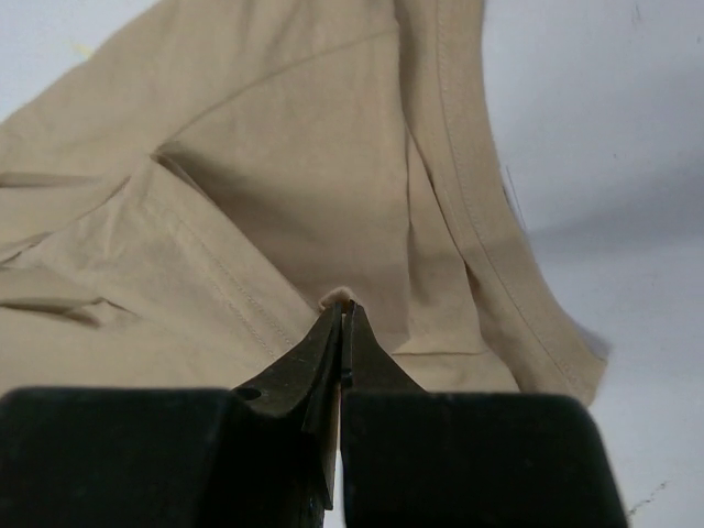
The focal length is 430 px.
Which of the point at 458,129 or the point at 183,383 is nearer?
the point at 458,129

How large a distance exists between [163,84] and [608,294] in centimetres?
22.8

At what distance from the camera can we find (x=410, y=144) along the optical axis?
0.192m

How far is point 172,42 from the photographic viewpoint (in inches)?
7.87

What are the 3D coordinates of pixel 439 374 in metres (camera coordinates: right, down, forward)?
(0.039, 0.055, 0.212)

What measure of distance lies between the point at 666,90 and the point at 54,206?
294 millimetres

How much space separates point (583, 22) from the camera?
16.5 cm

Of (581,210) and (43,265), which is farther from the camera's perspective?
(43,265)

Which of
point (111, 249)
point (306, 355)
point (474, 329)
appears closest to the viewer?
point (306, 355)

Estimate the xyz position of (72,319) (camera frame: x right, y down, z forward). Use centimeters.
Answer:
(-17.7, 3.5, 26.3)

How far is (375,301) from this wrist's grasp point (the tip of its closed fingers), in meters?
0.056

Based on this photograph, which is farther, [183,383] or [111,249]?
[183,383]

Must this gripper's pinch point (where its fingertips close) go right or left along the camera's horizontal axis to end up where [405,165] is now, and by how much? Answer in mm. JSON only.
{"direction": "right", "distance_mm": 25}

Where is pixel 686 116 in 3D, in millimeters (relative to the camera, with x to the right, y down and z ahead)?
(127, -57, 166)

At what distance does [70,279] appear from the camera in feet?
0.798

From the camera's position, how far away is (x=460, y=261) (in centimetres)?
20.2

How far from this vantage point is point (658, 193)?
0.176 metres

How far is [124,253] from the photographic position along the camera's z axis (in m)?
0.224

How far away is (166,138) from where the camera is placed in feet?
0.691

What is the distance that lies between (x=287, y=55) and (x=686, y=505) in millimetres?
288

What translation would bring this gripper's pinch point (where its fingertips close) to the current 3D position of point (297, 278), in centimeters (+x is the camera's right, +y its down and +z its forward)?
(-2.6, -1.0, 6.4)

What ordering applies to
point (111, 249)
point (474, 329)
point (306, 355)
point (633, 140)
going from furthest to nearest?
point (111, 249) → point (474, 329) → point (633, 140) → point (306, 355)

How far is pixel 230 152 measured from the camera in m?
0.208

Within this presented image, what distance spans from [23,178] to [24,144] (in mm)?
19

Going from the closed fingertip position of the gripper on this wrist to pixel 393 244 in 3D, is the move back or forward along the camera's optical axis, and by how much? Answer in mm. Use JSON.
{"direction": "forward", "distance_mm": 53}

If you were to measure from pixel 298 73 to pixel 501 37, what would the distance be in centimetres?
8.7

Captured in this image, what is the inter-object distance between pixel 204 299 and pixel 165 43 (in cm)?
12.3
